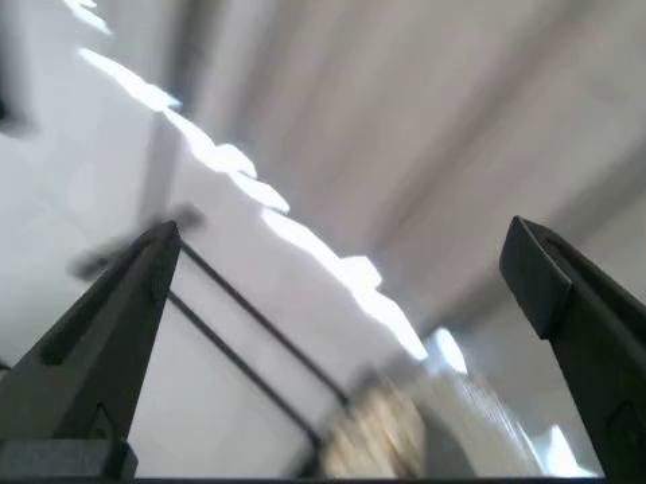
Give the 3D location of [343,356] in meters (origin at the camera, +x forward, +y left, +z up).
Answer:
(1.261, -0.060, -0.332)

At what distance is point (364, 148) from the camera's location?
1.258m

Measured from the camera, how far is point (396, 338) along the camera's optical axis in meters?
1.378

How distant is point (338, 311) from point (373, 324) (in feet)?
0.401

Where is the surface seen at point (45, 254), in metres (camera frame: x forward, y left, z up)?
(1.068, 0.703, -0.032)

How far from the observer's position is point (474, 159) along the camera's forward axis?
110.2cm

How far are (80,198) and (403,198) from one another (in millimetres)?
925

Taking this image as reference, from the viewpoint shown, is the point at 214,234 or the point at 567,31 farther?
the point at 214,234

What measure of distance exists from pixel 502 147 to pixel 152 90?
1.259 metres

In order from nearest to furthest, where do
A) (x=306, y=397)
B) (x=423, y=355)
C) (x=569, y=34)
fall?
(x=569, y=34) → (x=306, y=397) → (x=423, y=355)

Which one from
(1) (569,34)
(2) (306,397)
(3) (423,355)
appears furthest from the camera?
(3) (423,355)

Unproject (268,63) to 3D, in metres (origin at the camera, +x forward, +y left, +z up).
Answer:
(1.334, 0.169, 0.552)

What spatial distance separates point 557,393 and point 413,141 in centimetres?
80.6

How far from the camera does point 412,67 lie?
109.2cm

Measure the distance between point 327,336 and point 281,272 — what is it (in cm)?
24.7

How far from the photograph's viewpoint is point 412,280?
133.9 centimetres

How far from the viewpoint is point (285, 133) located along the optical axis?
139.8cm

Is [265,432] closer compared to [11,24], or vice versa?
[265,432]

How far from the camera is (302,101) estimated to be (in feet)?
4.340

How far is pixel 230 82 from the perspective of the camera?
141.5 centimetres

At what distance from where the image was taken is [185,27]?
1457 millimetres

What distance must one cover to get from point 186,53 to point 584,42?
47.77 inches

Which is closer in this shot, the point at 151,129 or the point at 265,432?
the point at 265,432
